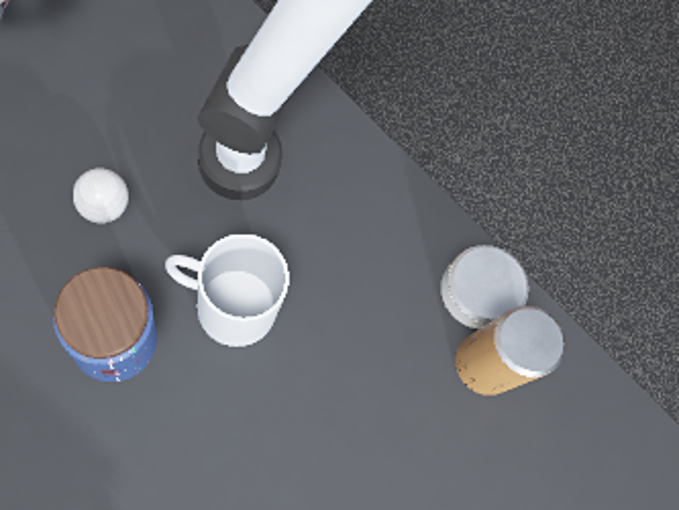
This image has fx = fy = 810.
Compute the depth of the jar seen at <107, 323> in camera coordinates. A rough figure will do.
Answer: 686 mm
How far do you reckon the can seen at <484, 286> is from the jar seen at <107, 323>? A rough figure will do.
Answer: 390 mm
How far does the camera sit from the can seen at <484, 286>? A rough figure will do.
Answer: 854 mm
What depth does the camera see the spot at pixel <449, 476> at? A rough figure will do.
Answer: 821 mm
Camera distance of the spot at pixel <25, 321>? A rough figure will do.
Answer: 792 mm
